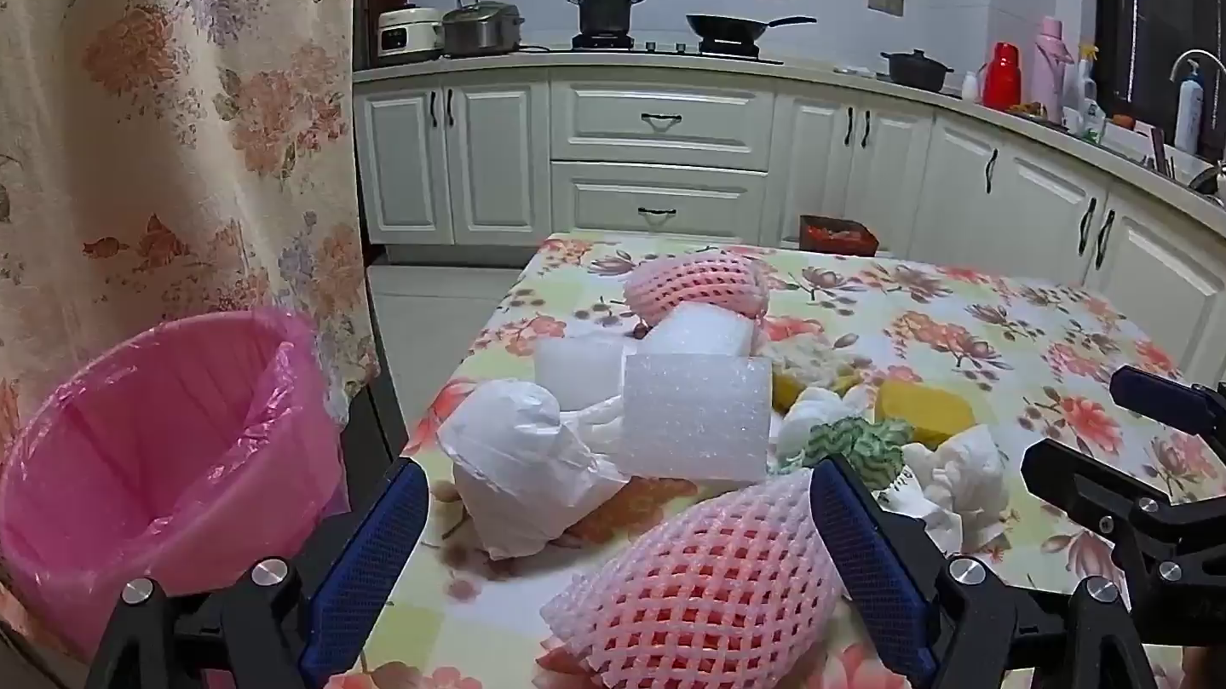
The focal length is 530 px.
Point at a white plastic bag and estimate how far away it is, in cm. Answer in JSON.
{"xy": [525, 471], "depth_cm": 22.4}
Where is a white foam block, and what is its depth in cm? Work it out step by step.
Position in the image: (695, 414)
Edge pixels: (624, 413), (769, 422)
Apparent size = sqrt((769 - 624)^2 + (422 - 413)^2) = 145 px
Physical size: about 6.0 cm
Distance = focal length * physical size / apparent size = 530 * 6.0 / 145 = 21.9 cm
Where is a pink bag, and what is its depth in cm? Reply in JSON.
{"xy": [184, 460], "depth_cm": 29.5}
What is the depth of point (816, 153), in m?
1.61
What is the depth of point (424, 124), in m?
1.67
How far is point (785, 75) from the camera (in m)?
1.48
